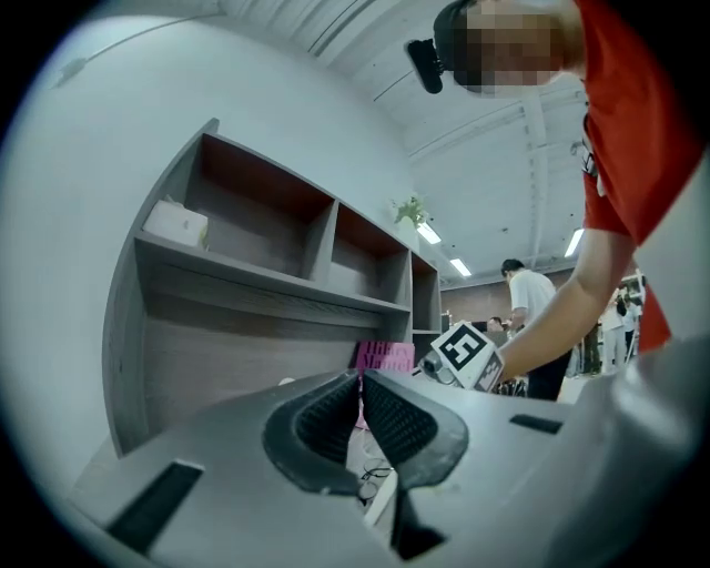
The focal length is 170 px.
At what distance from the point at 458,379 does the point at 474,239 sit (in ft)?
12.94

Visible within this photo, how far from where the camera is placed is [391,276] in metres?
0.59

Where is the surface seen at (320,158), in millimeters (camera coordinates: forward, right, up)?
(529, -135, 466)

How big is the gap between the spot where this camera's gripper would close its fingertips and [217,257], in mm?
232

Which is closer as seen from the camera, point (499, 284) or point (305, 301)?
point (305, 301)

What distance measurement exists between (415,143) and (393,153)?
93.3cm

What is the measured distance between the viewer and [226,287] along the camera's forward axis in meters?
0.28

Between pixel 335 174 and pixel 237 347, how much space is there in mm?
634

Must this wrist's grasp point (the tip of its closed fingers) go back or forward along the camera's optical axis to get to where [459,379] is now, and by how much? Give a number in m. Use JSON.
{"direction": "forward", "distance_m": 0.060}

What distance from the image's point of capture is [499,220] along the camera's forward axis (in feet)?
8.00

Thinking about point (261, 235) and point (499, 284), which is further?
point (499, 284)

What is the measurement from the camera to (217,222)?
287mm

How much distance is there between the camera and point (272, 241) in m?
0.37

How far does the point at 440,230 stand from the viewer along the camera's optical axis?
303.4cm

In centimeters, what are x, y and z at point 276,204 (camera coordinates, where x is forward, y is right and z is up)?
(36.8, -19.6, 19.4)

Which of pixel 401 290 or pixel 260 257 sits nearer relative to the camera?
pixel 260 257

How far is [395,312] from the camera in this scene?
512mm

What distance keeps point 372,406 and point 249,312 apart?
0.32m

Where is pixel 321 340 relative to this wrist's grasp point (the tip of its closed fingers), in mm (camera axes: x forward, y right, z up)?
(308, -99, -94)

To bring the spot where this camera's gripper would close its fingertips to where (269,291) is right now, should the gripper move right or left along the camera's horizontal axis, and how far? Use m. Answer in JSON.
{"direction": "left", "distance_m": 0.194}

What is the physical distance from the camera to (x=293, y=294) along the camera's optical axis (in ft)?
1.16

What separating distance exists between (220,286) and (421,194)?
271.5 cm

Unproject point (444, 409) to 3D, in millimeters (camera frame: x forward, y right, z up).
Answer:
(51, 34, -49)

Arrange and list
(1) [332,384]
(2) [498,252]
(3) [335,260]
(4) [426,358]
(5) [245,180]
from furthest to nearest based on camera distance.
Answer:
(2) [498,252], (3) [335,260], (5) [245,180], (4) [426,358], (1) [332,384]

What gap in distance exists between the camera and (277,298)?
0.35m

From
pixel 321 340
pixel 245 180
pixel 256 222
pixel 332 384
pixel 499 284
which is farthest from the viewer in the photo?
pixel 499 284

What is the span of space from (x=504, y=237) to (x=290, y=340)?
4.34 metres
